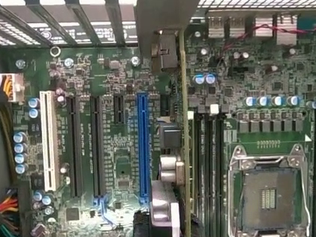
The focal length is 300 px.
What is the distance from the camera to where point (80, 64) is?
0.260 metres

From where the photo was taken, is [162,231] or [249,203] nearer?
[162,231]

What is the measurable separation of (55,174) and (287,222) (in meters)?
0.218

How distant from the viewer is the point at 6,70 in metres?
0.256

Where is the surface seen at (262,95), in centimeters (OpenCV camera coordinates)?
(9.5, -2.1, 27.3)

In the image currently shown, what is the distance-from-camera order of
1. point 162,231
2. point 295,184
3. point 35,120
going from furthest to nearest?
point 295,184
point 35,120
point 162,231

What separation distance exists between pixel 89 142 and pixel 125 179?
4.8cm

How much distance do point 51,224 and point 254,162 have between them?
0.639 feet

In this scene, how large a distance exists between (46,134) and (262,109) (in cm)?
19.3

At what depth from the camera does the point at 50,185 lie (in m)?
0.248

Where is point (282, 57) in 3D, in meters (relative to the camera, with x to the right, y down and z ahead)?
(0.113, -0.055, 0.273)

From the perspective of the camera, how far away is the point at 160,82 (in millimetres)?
266

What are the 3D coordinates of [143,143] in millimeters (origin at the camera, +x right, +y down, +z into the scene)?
(-13, 22, 261)

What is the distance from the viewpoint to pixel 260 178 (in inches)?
10.78

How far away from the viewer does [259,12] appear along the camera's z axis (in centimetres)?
23.9

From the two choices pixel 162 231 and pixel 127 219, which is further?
pixel 127 219

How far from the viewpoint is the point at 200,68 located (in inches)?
10.56

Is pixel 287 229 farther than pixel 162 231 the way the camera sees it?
Yes

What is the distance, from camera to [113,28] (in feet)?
0.678

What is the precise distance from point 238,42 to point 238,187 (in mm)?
132

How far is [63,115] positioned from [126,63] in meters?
0.072

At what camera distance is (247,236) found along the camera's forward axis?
27.4 centimetres

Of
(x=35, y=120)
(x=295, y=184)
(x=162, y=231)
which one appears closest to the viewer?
(x=162, y=231)
